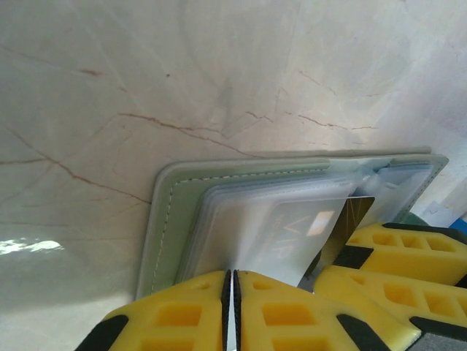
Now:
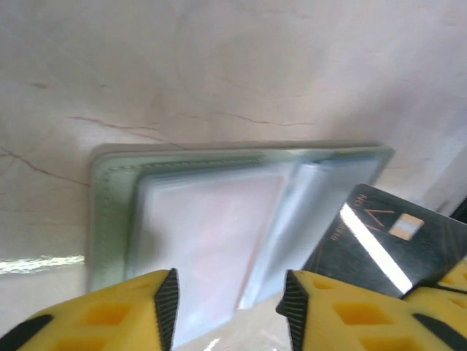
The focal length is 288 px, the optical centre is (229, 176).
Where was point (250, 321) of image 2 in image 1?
hidden
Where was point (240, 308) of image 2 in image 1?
hidden
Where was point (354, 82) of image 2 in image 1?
[427, 81]
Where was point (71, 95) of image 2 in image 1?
[128, 86]
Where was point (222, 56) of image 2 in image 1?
[304, 44]
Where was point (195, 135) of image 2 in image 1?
[257, 139]
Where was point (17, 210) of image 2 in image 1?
[50, 226]
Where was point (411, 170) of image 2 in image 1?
[453, 178]
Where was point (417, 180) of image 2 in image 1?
[455, 188]
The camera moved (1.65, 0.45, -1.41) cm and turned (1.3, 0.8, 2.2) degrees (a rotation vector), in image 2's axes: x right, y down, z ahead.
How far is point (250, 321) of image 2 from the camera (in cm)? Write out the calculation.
In image 1: hidden, so can't triangulate
Depth ~ 20.9 cm
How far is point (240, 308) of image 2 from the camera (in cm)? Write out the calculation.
In image 1: hidden, so can't triangulate
Depth ~ 15.8 cm
